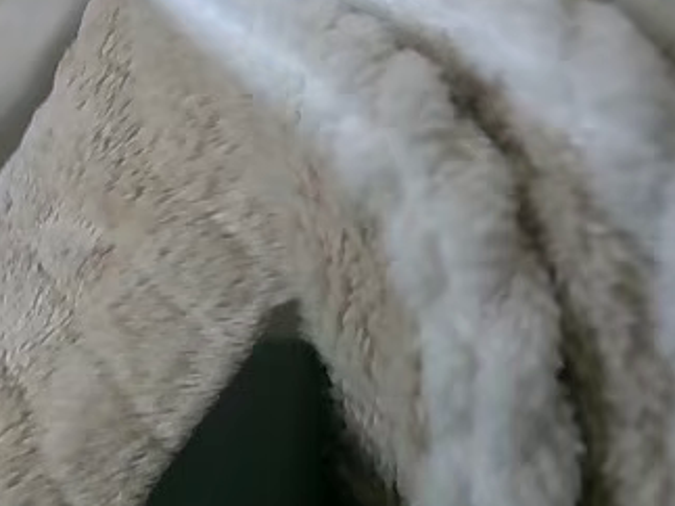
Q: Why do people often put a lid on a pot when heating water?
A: To make it boil faster
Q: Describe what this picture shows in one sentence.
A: A close, slightly blurry view of fluffy cream and white fabric hanging in folds, with a dark area showing through a gap at the bottom.
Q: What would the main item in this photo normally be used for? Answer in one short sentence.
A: It looks like a soft blanket or throw, which is normally used for keeping warm.
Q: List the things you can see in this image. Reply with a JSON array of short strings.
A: ["fluffy cream and white fabric", "dark area below the fabric", "plain greyish surface in the top left corner"]
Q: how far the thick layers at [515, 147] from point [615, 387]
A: Straight line: 2.0 cm.
